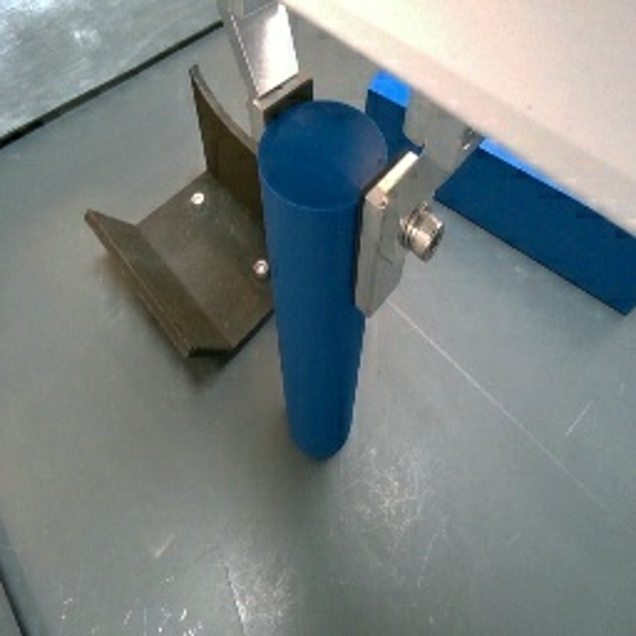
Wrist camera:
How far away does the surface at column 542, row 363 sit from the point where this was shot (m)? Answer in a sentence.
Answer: The surface at column 542, row 363 appears at a camera distance of 0.261 m.
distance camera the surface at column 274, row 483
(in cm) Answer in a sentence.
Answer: The surface at column 274, row 483 lies at roughly 22.5 cm from the camera.
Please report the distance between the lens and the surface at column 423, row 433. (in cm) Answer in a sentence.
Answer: The camera sees the surface at column 423, row 433 at a depth of 23.9 cm.
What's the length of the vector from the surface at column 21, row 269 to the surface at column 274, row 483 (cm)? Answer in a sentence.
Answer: A string stretched from the surface at column 21, row 269 to the surface at column 274, row 483 would measure 22.9 cm.
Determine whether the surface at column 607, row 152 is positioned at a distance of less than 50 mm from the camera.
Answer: No
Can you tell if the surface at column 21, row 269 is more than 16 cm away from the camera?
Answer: Yes
